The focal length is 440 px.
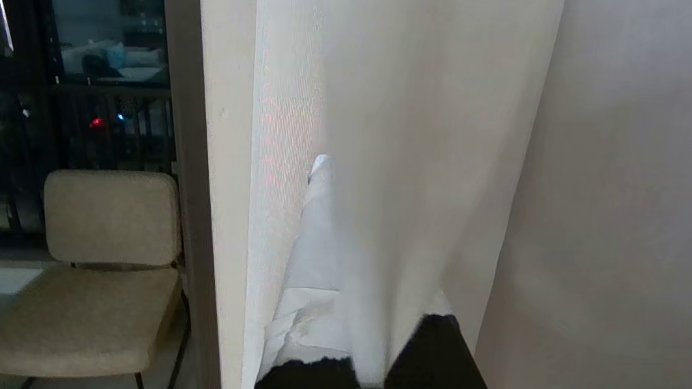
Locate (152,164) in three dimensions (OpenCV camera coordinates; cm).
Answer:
(-85.9, -13.4, 188.7)

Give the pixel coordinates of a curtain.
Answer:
[395, 116]

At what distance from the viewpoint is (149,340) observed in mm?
1364

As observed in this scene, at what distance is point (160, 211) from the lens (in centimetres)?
167.9

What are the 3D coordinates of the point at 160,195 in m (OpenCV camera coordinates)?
(-0.725, 0.005, 1.665)

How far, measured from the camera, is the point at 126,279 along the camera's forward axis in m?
1.662

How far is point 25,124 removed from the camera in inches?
69.26

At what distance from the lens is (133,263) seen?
171.9cm

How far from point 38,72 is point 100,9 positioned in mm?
375

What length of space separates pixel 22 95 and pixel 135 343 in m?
1.169

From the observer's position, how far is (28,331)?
1.364 meters

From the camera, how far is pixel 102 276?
168.2 centimetres

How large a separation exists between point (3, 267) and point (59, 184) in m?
0.660

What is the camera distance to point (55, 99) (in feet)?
5.690

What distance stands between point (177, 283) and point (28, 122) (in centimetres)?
96.0
